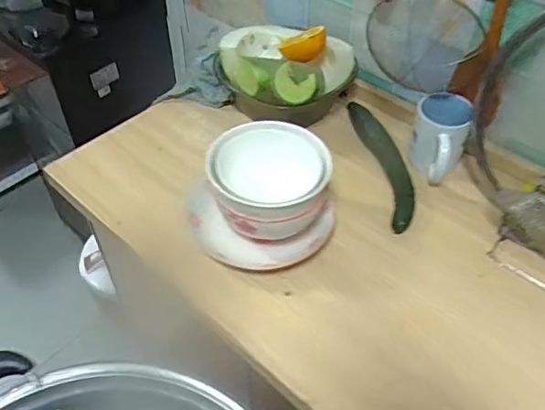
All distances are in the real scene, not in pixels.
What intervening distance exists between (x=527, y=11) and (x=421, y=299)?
1.258ft

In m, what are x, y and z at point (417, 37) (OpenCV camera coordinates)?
(0.206, -0.239, 0.730)

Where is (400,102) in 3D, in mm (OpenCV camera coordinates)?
(213, -171, 855)

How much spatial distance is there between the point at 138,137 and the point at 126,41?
17.68 inches

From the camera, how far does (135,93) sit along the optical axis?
1.247 meters

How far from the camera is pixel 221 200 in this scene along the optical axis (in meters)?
0.620

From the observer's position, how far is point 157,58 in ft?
4.108

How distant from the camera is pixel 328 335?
23.98 inches

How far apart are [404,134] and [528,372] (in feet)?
1.314

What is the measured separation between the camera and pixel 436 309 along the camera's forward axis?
626mm

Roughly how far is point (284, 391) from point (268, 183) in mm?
241

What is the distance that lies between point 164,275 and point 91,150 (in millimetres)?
278

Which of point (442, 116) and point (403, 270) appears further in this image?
point (442, 116)

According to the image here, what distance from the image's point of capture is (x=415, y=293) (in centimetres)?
64.3

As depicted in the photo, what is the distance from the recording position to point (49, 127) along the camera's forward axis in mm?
1711

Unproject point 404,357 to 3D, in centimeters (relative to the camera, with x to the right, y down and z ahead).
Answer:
(15.1, 17.5, 58.8)

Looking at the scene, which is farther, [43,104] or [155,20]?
[43,104]

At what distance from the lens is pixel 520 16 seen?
2.127 feet

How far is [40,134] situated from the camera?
1.704 metres

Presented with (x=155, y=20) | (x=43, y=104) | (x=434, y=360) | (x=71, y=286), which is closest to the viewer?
(x=434, y=360)

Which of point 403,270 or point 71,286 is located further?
point 71,286

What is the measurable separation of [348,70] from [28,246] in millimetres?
1220

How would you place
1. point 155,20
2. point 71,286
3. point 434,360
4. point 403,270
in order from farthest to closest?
point 71,286 > point 155,20 > point 403,270 > point 434,360
